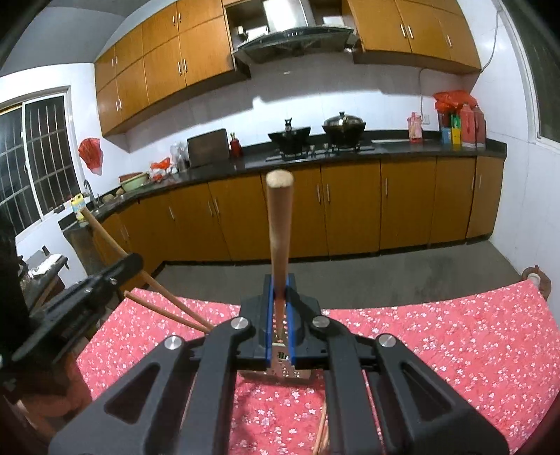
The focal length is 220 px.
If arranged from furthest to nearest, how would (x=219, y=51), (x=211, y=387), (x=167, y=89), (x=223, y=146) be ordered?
(x=223, y=146) → (x=167, y=89) → (x=219, y=51) → (x=211, y=387)

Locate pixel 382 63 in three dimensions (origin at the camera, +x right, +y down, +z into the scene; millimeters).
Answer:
(860, -1371, 1238)

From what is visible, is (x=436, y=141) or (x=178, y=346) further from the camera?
(x=436, y=141)

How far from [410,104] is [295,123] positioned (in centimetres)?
105.4

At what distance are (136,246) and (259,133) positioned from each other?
4.730 ft

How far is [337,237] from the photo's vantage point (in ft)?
4.815

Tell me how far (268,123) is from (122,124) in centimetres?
149.9

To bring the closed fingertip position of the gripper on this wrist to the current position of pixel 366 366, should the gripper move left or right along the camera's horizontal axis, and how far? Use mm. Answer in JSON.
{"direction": "right", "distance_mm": 31}

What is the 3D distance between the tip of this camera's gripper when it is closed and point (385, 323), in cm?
34.2

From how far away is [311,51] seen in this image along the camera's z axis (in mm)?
1266

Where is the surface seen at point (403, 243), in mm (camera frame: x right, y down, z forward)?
(917, 112, 1397)

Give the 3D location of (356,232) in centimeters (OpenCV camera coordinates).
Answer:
(53.6, 3.0, 142.3)

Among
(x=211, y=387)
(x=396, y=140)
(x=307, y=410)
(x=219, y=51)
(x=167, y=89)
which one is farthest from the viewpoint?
(x=396, y=140)

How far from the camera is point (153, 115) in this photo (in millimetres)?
1757

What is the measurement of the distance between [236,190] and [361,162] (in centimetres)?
82.5

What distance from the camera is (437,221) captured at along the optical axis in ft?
4.146

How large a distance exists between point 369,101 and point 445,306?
5.602 ft

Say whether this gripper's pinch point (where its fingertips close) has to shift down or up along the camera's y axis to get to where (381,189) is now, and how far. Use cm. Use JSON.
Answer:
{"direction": "up", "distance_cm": 28.4}

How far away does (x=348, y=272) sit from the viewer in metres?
1.424

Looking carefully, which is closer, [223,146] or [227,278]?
[227,278]

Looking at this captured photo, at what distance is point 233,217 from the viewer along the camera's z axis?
1.512 m

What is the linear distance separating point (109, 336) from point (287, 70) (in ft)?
6.589

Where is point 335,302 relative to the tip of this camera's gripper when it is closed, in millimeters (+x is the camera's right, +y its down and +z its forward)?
(336, 409, 1083)

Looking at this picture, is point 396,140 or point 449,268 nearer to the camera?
point 449,268

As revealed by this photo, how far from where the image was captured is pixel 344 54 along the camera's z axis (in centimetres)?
129.7

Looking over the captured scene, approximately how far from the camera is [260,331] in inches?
3.00

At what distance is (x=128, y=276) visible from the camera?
146mm
